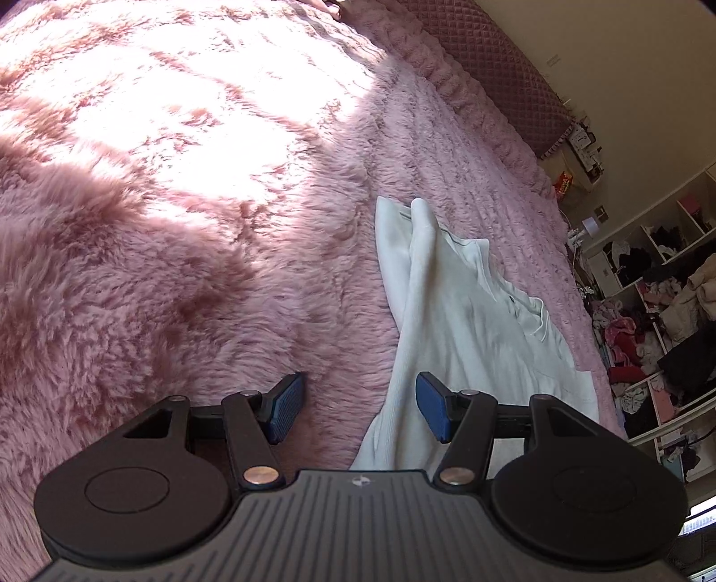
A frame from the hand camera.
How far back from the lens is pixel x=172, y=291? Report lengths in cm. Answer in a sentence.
Relative to the camera, pixel x=172, y=291 sits at a depth of 13.3 cm.
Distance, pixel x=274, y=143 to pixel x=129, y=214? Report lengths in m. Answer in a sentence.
The distance from pixel x=274, y=143 to pixel x=129, y=214 is 0.137 m.
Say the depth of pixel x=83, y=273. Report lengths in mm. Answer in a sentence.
Measured from the camera, pixel x=83, y=273 is 105 mm away.
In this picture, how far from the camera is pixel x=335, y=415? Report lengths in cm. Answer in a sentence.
The estimated depth of pixel x=335, y=415 from the camera is 16.3 cm.
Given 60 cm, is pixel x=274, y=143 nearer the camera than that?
Yes
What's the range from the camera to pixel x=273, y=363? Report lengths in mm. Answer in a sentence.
Looking through the camera, pixel x=273, y=363 is about 154 mm away.
